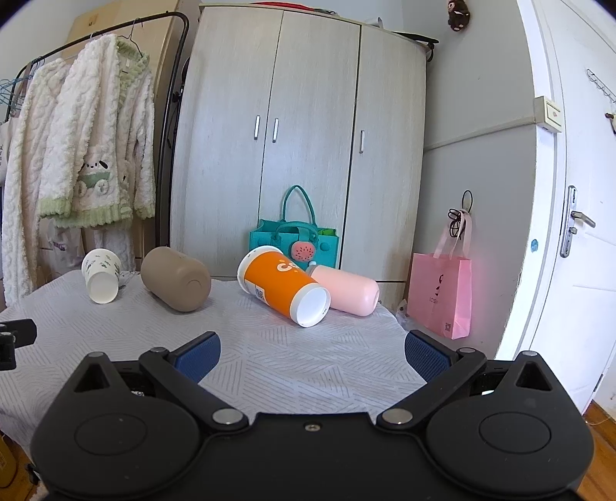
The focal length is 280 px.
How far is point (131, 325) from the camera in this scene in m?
0.307

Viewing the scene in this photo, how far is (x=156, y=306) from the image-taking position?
0.374 m

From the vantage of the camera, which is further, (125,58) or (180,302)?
(125,58)

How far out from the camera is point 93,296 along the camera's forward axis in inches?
13.17

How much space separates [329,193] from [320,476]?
1.156m

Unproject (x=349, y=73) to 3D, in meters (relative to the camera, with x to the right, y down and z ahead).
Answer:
(0.165, -0.841, 1.020)

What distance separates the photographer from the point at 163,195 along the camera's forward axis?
1088 millimetres

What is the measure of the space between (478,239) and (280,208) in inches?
29.42

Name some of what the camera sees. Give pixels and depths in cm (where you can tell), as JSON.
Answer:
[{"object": "tan cup", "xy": [175, 278], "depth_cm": 34.6}, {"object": "grey wardrobe", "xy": [300, 147], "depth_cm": 106.9}, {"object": "pink paper bag", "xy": [441, 295], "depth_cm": 92.2}, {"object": "teal bag", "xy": [295, 241], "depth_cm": 94.8}, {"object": "white door", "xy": [581, 231]}, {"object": "pink cup", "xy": [345, 286], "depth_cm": 43.4}]

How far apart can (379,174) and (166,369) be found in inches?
48.28

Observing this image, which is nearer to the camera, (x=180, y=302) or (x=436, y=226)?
(x=180, y=302)

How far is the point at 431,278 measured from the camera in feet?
3.298

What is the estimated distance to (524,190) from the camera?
63.1cm

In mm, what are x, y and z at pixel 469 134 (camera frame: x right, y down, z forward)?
(598, -509, 880)

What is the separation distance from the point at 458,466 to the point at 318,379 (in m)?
0.245

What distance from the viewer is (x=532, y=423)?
0.043 m

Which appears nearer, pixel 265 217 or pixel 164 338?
pixel 164 338

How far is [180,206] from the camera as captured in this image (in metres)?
1.025
